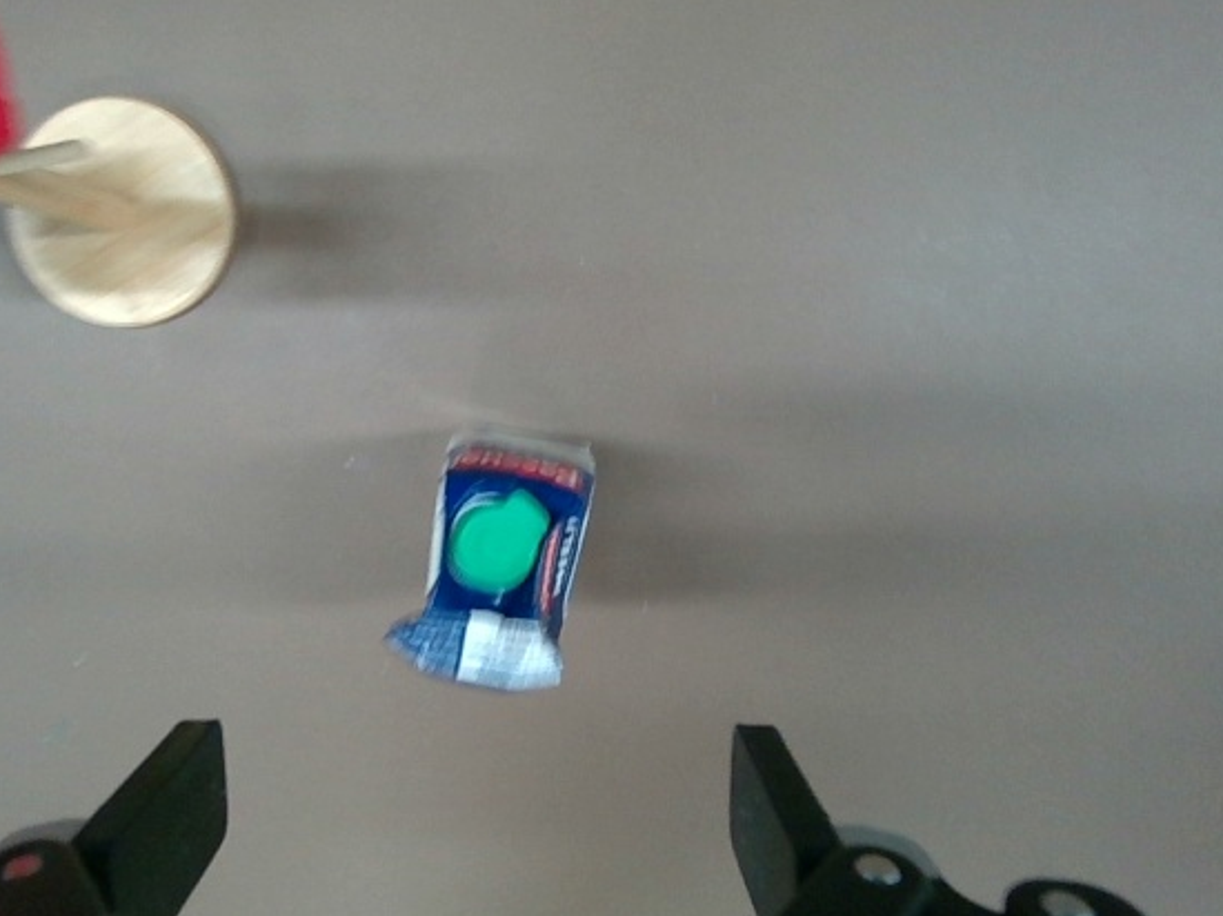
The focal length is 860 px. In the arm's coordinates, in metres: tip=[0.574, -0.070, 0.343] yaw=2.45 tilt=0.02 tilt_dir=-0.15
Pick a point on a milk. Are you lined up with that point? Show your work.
Milk: at (501, 556)
Where the gripper would land: (509, 580)
Offset right in the image ≈ -0.003 m
Offset up in the image ≈ 0.009 m
Image right, in the arm's axes = (cos(yaw), sin(yaw)) = (cos(2.45), sin(2.45)) = (-0.770, 0.638)
Image up, in the arm's axes = (-sin(yaw), cos(yaw)) = (-0.638, -0.770)
Move = offset right × image right + offset up × image up = -0.003 × (-0.770, 0.638) + 0.009 × (-0.638, -0.770) = (-0.003, -0.009) m
Target = tip + move = (0.574, -0.070) + (-0.003, -0.009) = (0.571, -0.079) m
Distance to move = √((-0.003)² + (-0.009)²) = 0.009 m
Lined up (within 0.02 m)? 0.009 < 0.02, so yes
